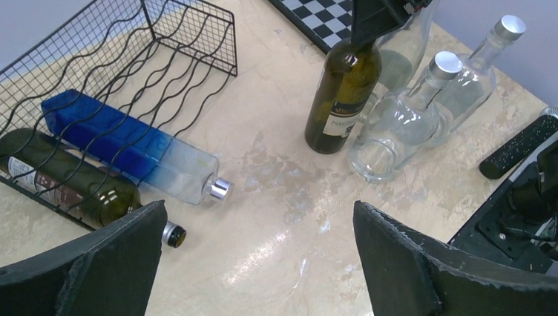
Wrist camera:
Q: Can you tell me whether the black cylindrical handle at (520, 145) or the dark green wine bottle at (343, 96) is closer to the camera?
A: dark green wine bottle
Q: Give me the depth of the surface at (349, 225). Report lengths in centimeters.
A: 50.4
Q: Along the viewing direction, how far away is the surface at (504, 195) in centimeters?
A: 54.2
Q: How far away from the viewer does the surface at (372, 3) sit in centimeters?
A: 30.9
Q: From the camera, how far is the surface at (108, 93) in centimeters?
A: 56.4
